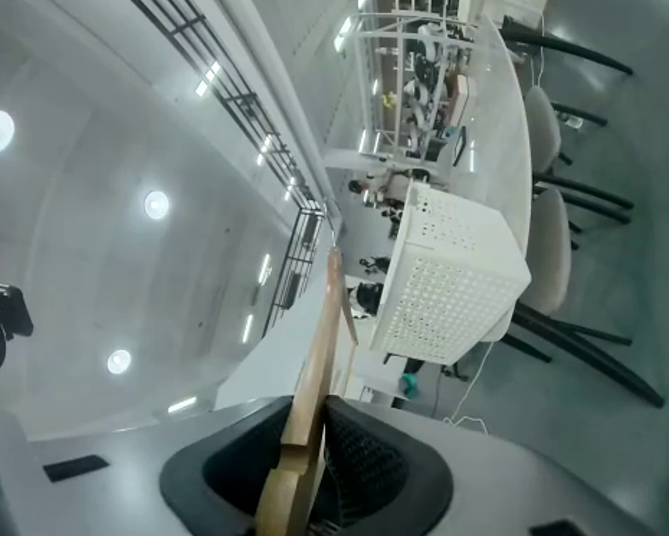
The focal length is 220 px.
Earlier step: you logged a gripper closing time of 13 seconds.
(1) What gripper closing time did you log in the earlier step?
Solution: The gripper closing time I logged was 13 seconds.
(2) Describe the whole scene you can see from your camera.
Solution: The view is turned sideways and shows a large indoor space with bright ceiling lights and a smooth greenish-grey floor. A wooden item with a metal hook is held in the dark gripper, near a white perforated basket on a pale table. Chairs with dark legs stand beside the table, and people and cluttered shelving or racks are visible in the background.
(3) How far is the basket near <452, 277> from where the picture was taken?
Solution: 1.0 feet
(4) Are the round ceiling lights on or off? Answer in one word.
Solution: On
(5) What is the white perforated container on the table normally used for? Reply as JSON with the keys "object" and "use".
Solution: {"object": "basket", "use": "storing and carrying items"}
